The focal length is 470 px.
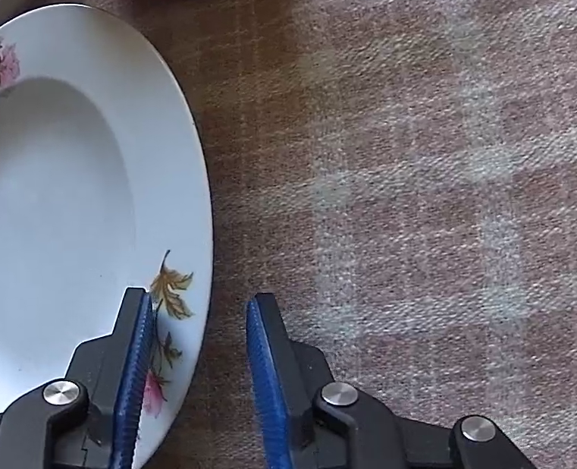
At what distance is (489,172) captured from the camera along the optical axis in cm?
12.3

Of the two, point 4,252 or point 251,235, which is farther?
point 4,252

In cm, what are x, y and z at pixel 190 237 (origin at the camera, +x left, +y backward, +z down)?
(2.6, -12.2, 0.1)

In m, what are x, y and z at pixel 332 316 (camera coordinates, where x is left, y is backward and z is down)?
(-0.013, -0.136, 0.024)

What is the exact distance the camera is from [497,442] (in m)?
0.07

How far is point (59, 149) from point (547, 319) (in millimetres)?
175

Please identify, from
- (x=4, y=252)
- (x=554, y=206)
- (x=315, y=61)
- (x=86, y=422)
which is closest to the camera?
(x=86, y=422)

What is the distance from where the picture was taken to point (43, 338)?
15.9 centimetres

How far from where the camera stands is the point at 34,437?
0.06m

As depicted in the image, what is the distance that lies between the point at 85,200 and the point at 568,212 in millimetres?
157

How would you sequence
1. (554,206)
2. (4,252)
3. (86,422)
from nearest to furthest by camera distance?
(86,422) → (554,206) → (4,252)

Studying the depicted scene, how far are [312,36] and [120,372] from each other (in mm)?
116

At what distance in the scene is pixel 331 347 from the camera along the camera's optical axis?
135 mm

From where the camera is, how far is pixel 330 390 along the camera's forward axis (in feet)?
0.28

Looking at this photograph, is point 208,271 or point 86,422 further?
point 208,271

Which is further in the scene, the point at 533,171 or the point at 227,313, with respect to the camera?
the point at 227,313

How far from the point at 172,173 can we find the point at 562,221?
4.39 inches

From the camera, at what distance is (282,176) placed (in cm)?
14.4

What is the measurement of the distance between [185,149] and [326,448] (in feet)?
0.28

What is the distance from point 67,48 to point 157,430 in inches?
5.37

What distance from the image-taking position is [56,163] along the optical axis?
161mm

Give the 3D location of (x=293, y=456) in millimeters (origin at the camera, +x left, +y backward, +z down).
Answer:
(-2, -73, 38)

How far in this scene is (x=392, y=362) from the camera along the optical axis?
0.13 meters
